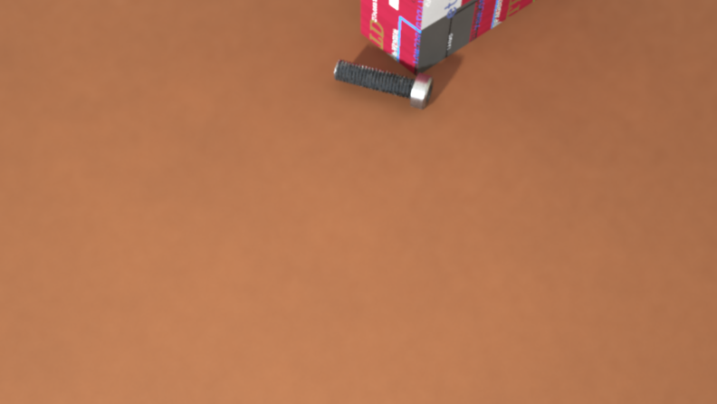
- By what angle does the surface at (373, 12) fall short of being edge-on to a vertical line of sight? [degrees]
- 0 deg
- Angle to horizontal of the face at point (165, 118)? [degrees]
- 0 deg
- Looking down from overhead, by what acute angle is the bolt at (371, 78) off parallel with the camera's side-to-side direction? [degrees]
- 20 deg
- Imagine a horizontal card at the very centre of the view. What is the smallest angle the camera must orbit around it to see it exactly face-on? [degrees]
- 35 deg
